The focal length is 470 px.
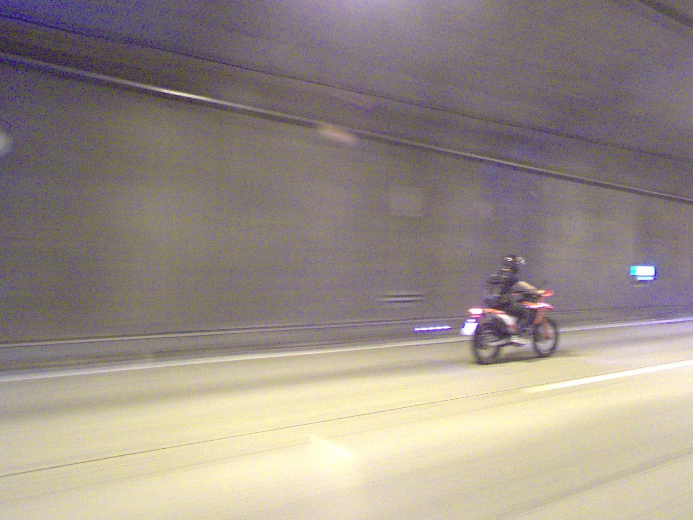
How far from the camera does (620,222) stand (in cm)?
1649

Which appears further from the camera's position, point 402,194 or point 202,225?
point 402,194

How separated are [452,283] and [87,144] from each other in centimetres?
643

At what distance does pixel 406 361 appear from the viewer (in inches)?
272

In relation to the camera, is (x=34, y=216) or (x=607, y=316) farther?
(x=607, y=316)

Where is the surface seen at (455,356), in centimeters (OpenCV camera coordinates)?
(184, 157, 796)

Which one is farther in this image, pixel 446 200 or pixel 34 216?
pixel 446 200

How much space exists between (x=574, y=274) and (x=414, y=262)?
6649mm

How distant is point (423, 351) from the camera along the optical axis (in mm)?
6872

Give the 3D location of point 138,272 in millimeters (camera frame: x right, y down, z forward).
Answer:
(-3731, 218, 8442)

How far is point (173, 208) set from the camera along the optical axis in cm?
877

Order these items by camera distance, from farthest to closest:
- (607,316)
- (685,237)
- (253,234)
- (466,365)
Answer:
1. (685,237)
2. (607,316)
3. (253,234)
4. (466,365)

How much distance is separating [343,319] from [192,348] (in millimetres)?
3734

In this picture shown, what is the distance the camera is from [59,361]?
6.88m

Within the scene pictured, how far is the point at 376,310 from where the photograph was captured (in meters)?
11.1

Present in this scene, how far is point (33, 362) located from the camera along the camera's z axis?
6.69 meters

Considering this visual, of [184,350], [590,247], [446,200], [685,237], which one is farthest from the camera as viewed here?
[685,237]

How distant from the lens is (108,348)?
7.62 m

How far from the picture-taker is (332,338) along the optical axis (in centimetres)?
929

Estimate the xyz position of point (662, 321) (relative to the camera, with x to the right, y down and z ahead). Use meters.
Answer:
(9.14, 1.72, 13.63)

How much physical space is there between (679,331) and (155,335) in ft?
39.4

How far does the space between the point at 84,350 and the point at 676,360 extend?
32.0ft

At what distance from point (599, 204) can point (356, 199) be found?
9686mm
